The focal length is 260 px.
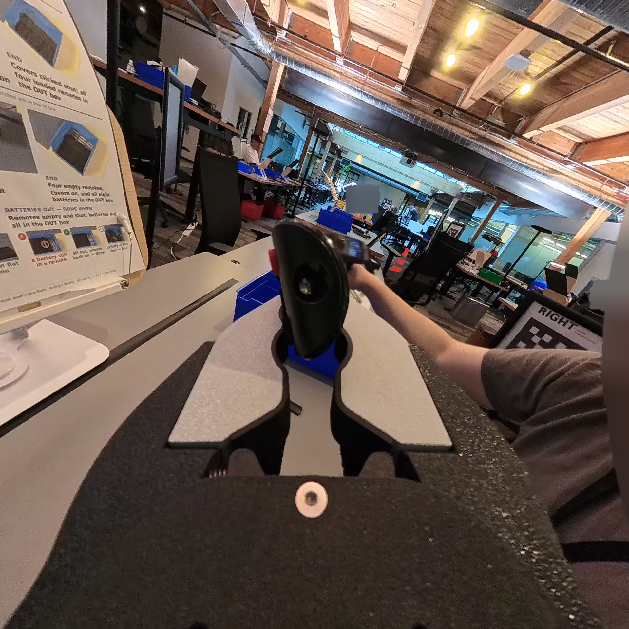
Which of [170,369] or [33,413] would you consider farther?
[170,369]

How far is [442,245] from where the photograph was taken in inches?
78.82

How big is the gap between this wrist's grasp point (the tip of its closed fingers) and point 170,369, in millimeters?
391

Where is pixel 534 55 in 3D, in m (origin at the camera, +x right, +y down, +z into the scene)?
(2.871, -3.380, 3.444)

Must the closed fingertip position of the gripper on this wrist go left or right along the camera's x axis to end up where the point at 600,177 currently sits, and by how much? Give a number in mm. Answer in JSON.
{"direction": "right", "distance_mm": 5168}

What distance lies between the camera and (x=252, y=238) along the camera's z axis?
378.9cm

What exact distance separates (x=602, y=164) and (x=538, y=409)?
7065 mm

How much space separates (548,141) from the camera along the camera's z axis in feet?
15.87

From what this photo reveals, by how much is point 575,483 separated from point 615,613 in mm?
110

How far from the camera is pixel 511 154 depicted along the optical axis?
4.84m

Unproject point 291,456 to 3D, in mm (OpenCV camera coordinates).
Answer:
(-35, 210, 389)

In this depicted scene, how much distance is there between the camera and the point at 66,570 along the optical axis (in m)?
0.04

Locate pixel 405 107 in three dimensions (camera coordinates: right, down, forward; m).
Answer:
(1.690, -3.827, 4.889)

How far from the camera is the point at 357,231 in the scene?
96.15 inches

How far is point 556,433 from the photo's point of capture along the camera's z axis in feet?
1.18

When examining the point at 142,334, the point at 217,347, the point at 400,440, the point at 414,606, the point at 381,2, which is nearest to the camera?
the point at 414,606

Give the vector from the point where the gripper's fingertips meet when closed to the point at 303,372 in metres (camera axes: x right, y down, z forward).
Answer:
(-0.023, 0.132, 0.420)

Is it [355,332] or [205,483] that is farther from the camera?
[355,332]

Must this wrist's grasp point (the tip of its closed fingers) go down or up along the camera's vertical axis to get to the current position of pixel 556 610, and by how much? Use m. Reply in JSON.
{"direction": "down", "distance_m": 0.051}

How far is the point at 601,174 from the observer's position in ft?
15.45

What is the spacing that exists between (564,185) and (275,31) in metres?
6.10

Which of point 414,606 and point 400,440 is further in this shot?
point 400,440

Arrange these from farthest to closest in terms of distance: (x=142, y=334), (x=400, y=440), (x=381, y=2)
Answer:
1. (x=381, y=2)
2. (x=142, y=334)
3. (x=400, y=440)

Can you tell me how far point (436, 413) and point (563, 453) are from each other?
431mm

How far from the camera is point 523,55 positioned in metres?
3.05

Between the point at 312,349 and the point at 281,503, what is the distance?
0.05 metres

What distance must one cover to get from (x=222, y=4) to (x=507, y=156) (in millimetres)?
5234
